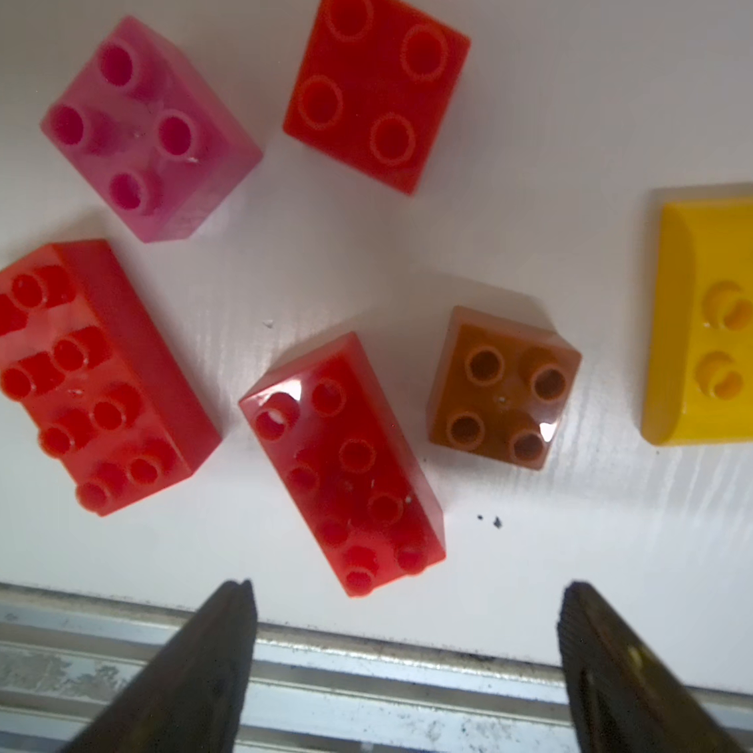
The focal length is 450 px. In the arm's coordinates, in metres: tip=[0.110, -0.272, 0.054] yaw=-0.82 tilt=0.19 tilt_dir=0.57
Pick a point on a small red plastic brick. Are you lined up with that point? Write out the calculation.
Small red plastic brick: pixel (56, 318)
Going straight down, the gripper lands at: (404, 530)
Gap right in the image ≈ -0.086 m
Gap up in the image ≈ 0.052 m
Image right, in the arm's axes = (cos(yaw), sin(yaw)) = (cos(-0.82), sin(-0.82)) = (0.682, -0.731)
Image up, in the arm's axes = (-sin(yaw), cos(yaw)) = (0.731, 0.682)
Move = gap right × image right + gap up × image up = -0.086 × (0.682, -0.731) + 0.052 × (0.731, 0.682) = (-0.021, 0.098) m
New position = tip + move = (0.110, -0.272) + (-0.021, 0.098) = (0.089, -0.174) m
Length of the move = √((-0.021)² + 0.098²) = 0.100 m
Lined up (within 0.02 m)? 0.100 ≥ 0.02, so no
